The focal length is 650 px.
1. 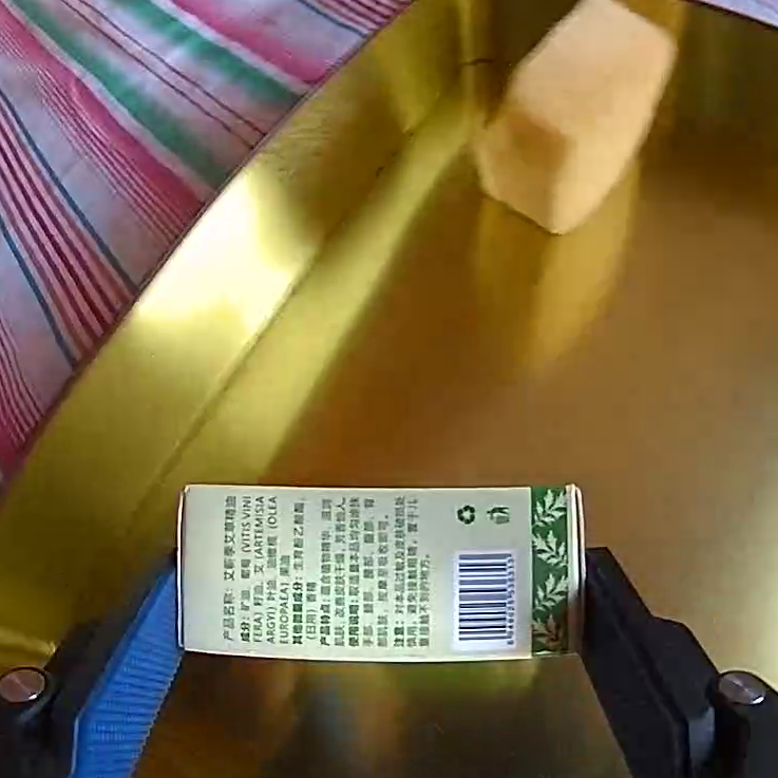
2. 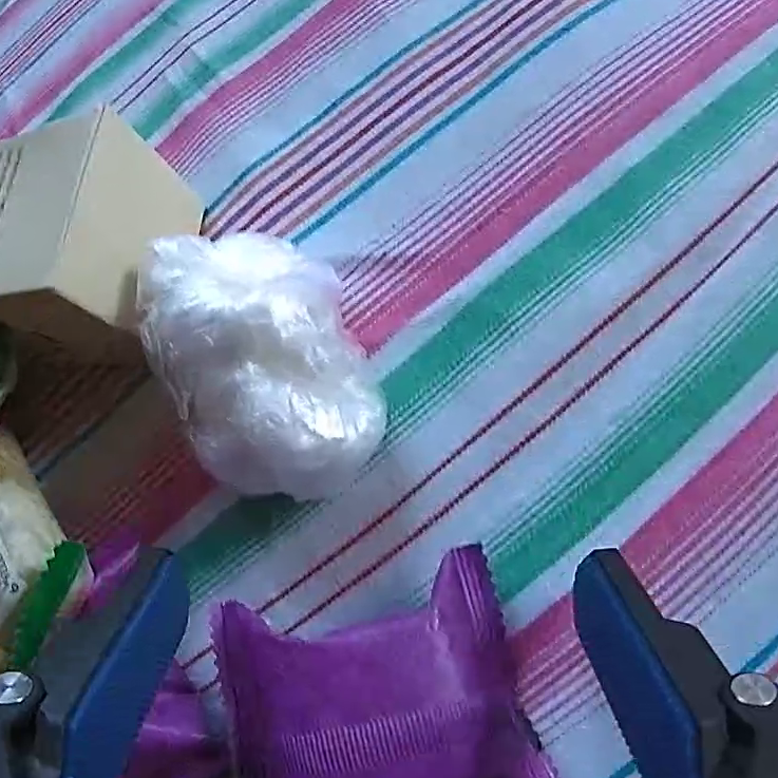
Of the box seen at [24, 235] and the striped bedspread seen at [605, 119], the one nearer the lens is the box.
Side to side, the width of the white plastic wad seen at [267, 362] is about 4.0 cm.
